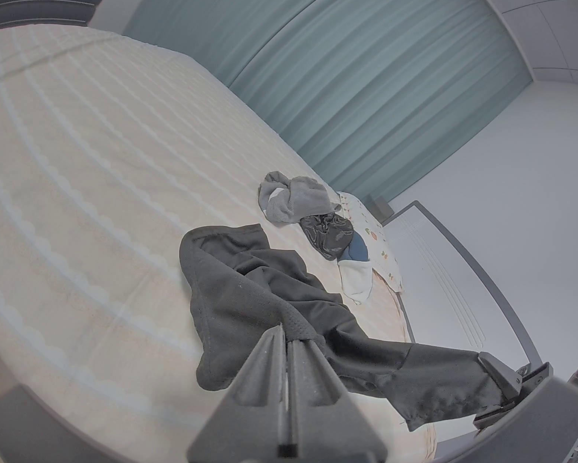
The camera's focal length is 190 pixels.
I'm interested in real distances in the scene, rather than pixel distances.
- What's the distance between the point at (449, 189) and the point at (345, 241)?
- 117.3 centimeters
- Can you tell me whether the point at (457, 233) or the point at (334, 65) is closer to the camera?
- the point at (457, 233)
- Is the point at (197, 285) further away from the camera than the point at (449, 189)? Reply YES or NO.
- NO
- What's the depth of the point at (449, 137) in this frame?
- 127.9 centimeters
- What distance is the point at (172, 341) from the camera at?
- 17.1 centimeters
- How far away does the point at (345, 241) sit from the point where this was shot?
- 59.7 centimeters
